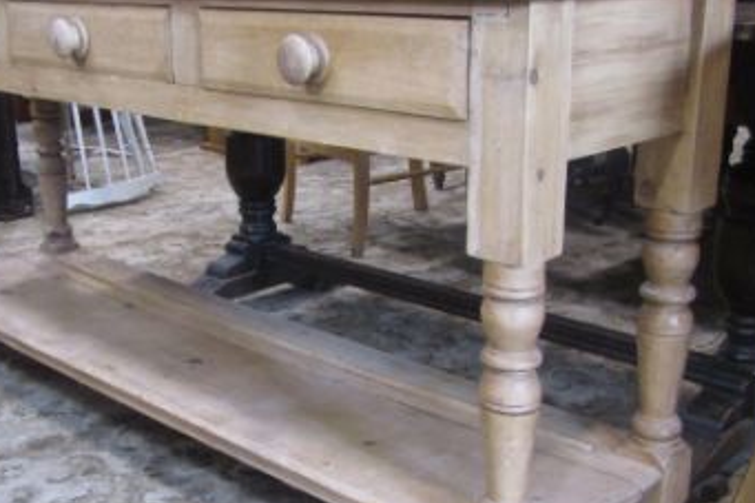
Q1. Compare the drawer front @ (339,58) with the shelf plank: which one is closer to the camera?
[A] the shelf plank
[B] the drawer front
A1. B

